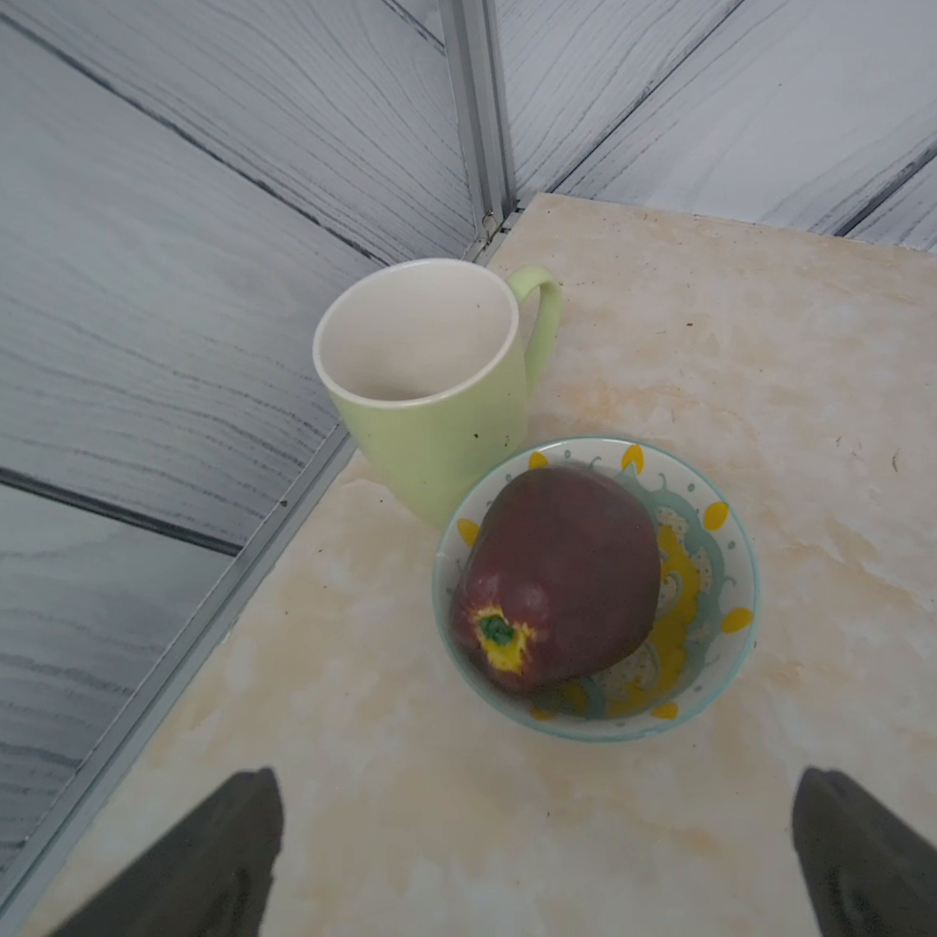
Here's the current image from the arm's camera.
Any idea how wide the dark red fruit at (557, 573) is?
A: 6.7 centimeters
B: 13.2 centimeters
A: 6.7 centimeters
The patterned bowl at (736, 566) is how far from the camera?
A: 9.4 centimeters
B: 6.5 centimeters
C: 19.8 centimeters
D: 13.6 centimeters
C: 19.8 centimeters
